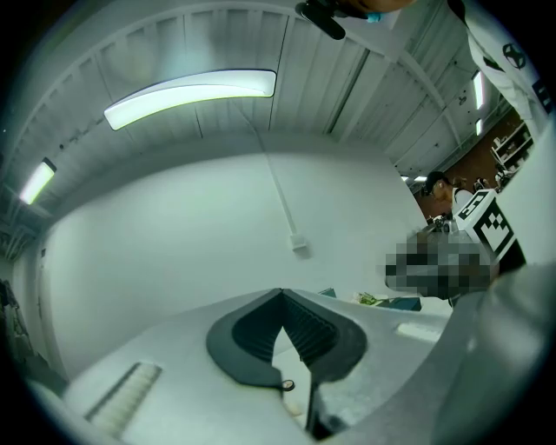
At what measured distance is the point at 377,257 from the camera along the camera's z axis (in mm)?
886

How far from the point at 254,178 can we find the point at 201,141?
0.75m

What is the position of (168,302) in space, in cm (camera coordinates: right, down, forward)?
(-62.0, 44.3, 53.3)

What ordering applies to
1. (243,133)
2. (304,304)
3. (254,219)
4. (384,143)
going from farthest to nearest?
(384,143)
(243,133)
(254,219)
(304,304)

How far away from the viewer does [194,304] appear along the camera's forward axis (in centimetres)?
56.4

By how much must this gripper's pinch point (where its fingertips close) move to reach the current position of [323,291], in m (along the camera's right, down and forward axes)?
(0.242, 0.342, 0.571)

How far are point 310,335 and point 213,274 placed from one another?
0.74m

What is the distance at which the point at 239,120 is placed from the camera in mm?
1075

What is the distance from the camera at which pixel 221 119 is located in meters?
1.01

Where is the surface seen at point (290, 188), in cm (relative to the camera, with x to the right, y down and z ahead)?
(8.1, -26.6, 98.2)

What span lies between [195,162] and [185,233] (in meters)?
0.63

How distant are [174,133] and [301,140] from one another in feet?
4.37

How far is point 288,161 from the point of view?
110.7cm

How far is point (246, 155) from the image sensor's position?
1.05 m

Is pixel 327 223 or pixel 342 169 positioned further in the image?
pixel 342 169

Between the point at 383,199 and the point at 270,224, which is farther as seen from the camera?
the point at 383,199

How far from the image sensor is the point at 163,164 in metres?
0.88

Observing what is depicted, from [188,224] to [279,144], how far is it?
1.07 metres

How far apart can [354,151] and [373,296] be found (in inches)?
64.84

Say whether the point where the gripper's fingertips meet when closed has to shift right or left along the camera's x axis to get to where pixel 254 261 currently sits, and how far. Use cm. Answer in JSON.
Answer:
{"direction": "left", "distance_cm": 15.1}

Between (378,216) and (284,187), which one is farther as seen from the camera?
(378,216)

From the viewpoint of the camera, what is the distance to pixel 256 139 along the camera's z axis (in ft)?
3.83

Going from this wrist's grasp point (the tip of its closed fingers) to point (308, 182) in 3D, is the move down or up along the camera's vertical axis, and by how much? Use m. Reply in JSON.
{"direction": "up", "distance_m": 0.391}

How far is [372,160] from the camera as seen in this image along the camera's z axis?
148.1 centimetres

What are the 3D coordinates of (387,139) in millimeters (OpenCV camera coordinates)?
(1888, -1473, 1695)

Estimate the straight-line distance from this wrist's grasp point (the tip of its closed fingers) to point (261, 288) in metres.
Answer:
0.65

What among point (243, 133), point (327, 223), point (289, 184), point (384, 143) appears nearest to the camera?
point (327, 223)
